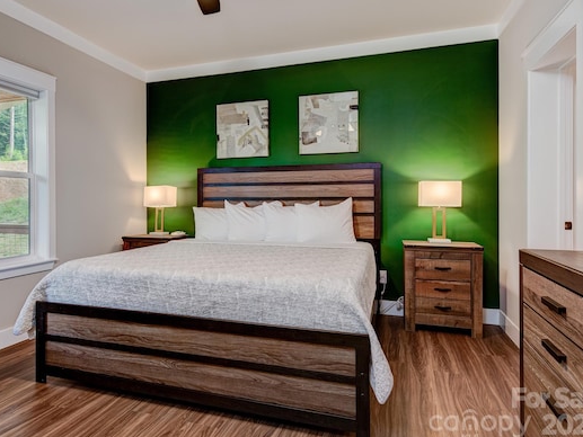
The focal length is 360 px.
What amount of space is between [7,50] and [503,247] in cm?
446

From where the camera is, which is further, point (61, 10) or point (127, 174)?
point (127, 174)

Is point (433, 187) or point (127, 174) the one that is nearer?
point (433, 187)

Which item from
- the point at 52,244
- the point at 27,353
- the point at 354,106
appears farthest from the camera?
the point at 354,106

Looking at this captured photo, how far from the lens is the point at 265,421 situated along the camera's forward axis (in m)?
1.84

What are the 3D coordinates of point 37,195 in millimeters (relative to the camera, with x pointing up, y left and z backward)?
(205, 2240, -3031)

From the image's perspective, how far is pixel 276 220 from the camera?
11.5 feet

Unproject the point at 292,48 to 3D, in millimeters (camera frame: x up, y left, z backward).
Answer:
(1806, -4, -3817)

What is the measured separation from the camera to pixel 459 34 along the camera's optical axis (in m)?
3.50

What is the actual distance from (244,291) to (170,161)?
2.99m

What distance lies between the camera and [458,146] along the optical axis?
357cm

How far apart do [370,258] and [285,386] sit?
131 centimetres

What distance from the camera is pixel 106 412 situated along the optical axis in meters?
1.87

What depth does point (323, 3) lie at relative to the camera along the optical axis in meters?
2.93

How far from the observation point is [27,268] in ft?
9.45

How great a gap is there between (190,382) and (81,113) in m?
2.87

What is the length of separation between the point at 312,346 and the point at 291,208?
1978 millimetres

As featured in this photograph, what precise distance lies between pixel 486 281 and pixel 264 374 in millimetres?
2621

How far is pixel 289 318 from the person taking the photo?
5.81 feet

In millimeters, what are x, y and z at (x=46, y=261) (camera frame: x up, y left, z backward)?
(-382, 2158, -3041)

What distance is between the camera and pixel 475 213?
3.53m

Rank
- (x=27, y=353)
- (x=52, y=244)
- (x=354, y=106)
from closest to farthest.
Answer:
(x=27, y=353) < (x=52, y=244) < (x=354, y=106)
